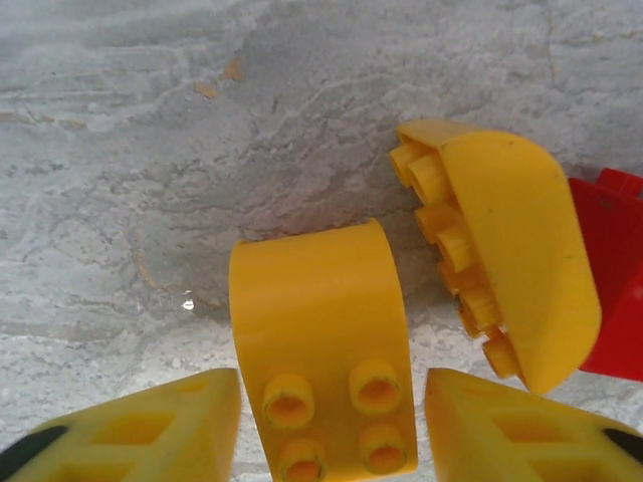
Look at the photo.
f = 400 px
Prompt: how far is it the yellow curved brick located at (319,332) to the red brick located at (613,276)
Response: 65 millimeters

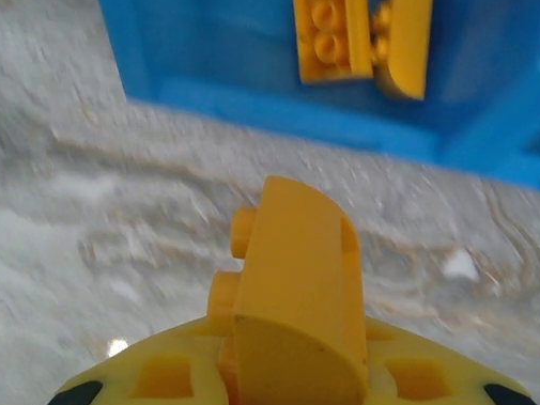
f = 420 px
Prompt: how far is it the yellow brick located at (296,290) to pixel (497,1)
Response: 155 millimeters

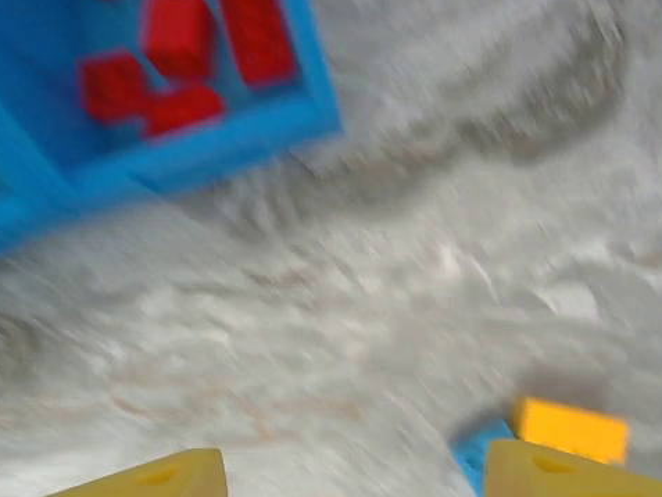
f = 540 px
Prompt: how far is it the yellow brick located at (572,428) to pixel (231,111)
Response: 258 millimeters

